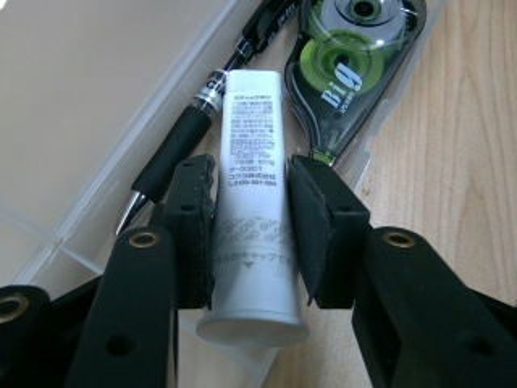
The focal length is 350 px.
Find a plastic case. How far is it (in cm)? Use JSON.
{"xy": [41, 88], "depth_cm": 15.4}
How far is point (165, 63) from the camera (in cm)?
15.3
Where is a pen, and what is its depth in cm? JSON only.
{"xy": [191, 125], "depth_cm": 13.3}
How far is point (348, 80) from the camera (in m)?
0.130
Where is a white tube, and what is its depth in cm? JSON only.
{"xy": [252, 319], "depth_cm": 7.9}
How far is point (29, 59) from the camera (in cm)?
16.0
